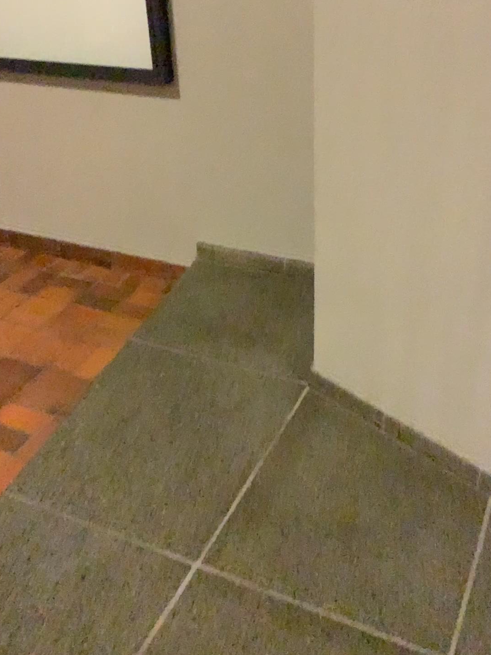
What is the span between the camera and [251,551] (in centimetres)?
175

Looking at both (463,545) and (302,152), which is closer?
(463,545)

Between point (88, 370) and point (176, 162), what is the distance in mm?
896

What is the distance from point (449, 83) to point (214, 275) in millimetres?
1510

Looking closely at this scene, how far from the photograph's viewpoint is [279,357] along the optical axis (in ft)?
7.93

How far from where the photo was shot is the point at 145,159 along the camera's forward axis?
294cm

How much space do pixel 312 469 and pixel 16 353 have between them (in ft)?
4.41

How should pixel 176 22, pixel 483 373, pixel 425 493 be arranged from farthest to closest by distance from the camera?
pixel 176 22 > pixel 425 493 > pixel 483 373

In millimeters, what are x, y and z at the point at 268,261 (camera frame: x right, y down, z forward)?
(92, -263, 2894)

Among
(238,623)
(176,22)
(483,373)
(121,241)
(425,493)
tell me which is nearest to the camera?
(238,623)

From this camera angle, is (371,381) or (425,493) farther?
(371,381)

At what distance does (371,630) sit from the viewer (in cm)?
157

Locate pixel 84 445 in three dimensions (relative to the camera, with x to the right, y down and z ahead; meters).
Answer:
(-0.46, 0.34, 2.09)

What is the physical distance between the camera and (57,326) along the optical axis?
2.91 meters

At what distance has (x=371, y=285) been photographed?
1.92 meters

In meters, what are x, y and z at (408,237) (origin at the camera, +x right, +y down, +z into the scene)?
(0.39, -0.22, 1.75)

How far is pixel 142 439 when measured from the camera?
82.7 inches

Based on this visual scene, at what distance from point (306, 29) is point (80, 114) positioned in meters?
1.09

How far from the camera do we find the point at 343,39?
65.3 inches

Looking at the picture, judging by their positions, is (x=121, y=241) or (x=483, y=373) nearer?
(x=483, y=373)

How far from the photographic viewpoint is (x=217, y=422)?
2153mm

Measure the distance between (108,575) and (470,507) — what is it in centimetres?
89

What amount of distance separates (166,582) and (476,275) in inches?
38.9
